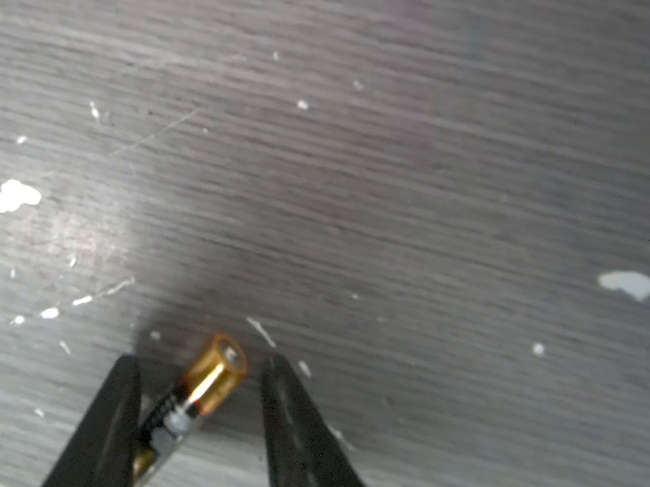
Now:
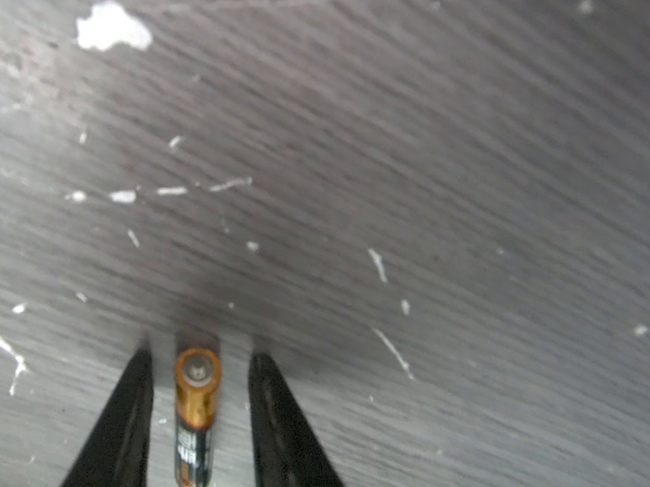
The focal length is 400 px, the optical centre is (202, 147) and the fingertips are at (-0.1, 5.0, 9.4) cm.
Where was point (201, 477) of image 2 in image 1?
out of view
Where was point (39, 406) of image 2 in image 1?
out of view
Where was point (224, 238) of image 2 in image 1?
[131, 332]
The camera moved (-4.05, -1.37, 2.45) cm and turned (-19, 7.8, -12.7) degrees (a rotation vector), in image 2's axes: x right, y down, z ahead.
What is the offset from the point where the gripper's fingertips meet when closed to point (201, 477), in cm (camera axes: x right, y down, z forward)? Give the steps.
Same point in image 1: out of view, so can't triangulate
Estimated depth ≈ 10.1 cm
Right of the camera ≈ 0.0 cm
Down from the camera ≈ 7.8 cm
Offset = (right, down, depth) − fingertips = (0.0, 7.8, 10.1) − (-0.1, 5.0, 9.4) = (0.1, 2.8, 0.7) cm
Between the fingers? no
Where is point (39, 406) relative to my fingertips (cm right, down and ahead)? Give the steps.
Same point in image 1: out of view, so can't triangulate
Estimated depth ≈ 10.5 cm
Right of the camera ≈ -4.3 cm
Down from the camera ≈ 6.4 cm
Offset = (right, down, depth) − fingertips = (-4.3, 6.4, 10.5) − (-0.1, 5.0, 9.4) = (-4.2, 1.4, 1.1) cm
Between the fingers? maybe
